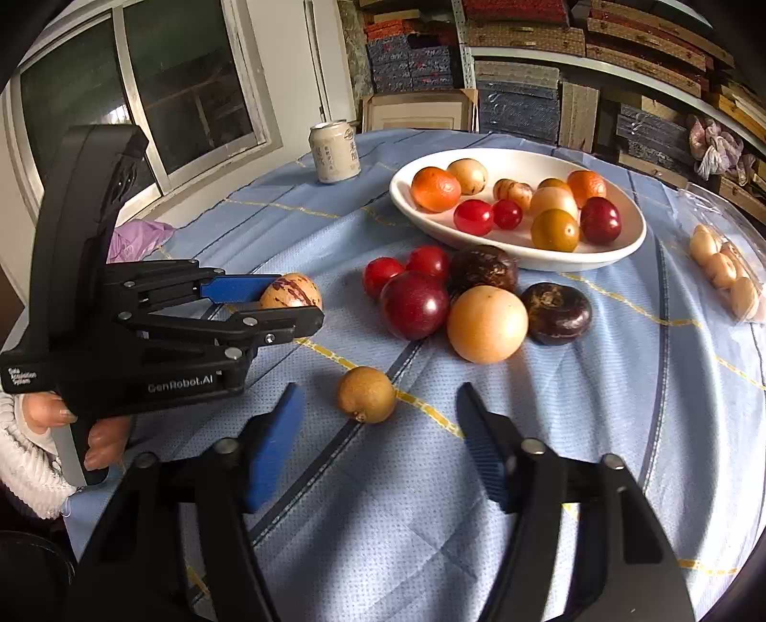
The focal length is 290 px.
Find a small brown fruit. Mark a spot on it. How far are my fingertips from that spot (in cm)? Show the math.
Where the fingertips would meet: pixel (381, 395), depth ≈ 12.9 cm
Small brown fruit: pixel (366, 395), depth ≈ 13.2 cm
Ahead = object depth - fingertip depth = 13.2 - 12.9 = 0.3 cm
Right of the fingertips ≈ -0.7 cm
Down from the fingertips ≈ 0.0 cm
Distance = sqrt(ahead^2 + right^2 + down^2) = sqrt(0.3^2 + (-0.7)^2 + 0.0^2) = 0.8 cm
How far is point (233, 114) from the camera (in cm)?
103.3
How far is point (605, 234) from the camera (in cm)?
18.3
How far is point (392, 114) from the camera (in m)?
1.264
